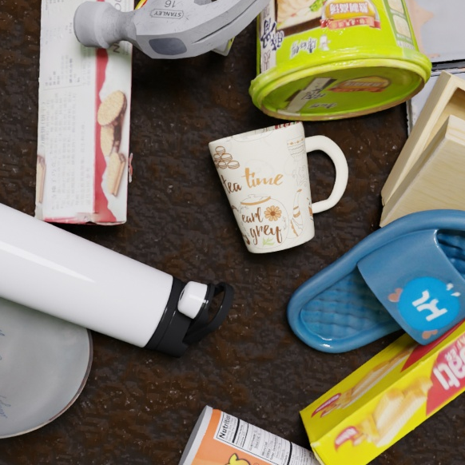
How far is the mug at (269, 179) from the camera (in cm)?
63.0
